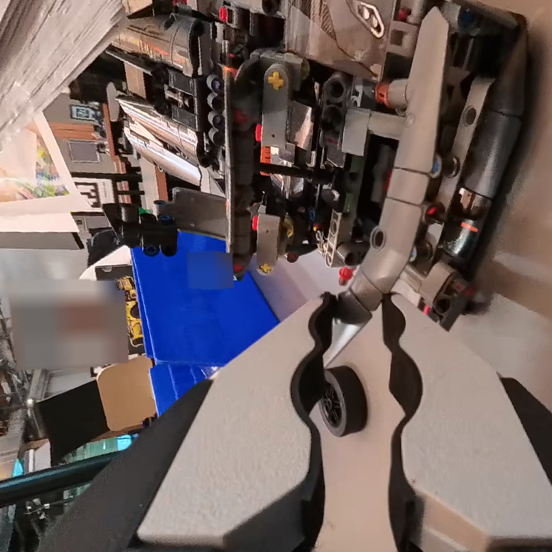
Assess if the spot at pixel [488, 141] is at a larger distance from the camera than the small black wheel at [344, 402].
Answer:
Nope.
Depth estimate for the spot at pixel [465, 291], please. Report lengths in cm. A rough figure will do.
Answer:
Roughly 14 cm from the viewpoint.
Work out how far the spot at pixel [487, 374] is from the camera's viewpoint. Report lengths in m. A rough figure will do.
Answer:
Looks like 0.08 m.
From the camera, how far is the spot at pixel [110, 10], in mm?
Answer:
Roughly 239 mm from the viewpoint.
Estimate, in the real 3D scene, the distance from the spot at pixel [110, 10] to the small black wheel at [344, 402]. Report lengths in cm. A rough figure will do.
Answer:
Around 22 cm.
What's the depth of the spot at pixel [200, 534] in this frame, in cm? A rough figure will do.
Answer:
Roughly 6 cm.
